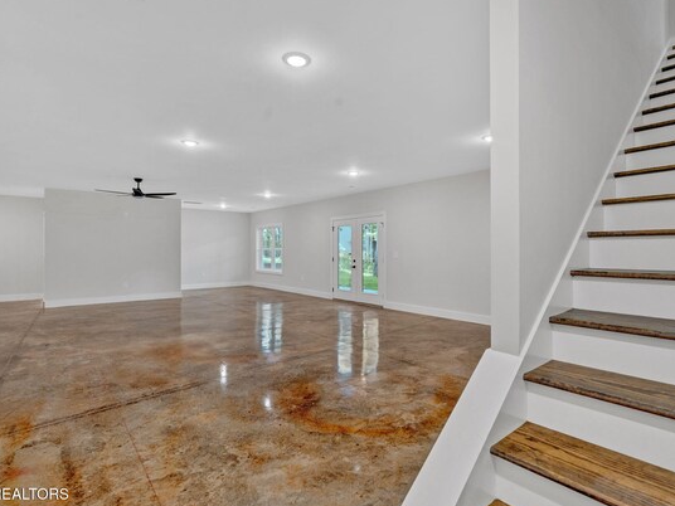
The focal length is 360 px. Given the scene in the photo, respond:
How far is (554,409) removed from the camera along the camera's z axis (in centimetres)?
120

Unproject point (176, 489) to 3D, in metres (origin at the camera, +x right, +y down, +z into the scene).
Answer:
(-0.85, 1.25, 1.98)

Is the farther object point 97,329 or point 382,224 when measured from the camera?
point 382,224

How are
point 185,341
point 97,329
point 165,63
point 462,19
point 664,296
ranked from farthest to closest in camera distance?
point 97,329, point 185,341, point 165,63, point 462,19, point 664,296

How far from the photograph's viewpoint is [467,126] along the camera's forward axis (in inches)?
151

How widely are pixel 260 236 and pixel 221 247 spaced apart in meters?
1.28

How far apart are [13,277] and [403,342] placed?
31.8ft

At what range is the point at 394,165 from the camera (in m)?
5.67

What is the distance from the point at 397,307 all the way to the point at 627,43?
19.0ft

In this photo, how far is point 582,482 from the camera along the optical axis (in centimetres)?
95

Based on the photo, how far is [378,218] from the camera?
26.1ft

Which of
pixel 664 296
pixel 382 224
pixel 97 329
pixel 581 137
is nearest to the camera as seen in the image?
pixel 664 296

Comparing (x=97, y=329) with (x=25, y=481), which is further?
(x=97, y=329)

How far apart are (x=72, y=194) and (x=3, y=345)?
14.1ft

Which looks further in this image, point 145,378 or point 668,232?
point 145,378

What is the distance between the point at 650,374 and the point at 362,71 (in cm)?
248

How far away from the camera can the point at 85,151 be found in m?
5.07

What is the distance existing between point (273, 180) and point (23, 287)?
7.22m

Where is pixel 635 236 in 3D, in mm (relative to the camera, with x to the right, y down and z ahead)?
(1352, -77, 1566)

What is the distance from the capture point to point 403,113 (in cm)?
353

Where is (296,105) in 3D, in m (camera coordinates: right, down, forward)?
(-0.37, -1.36, 3.35)

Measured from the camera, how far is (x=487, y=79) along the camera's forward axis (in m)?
2.77

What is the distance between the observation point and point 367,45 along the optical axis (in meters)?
2.35
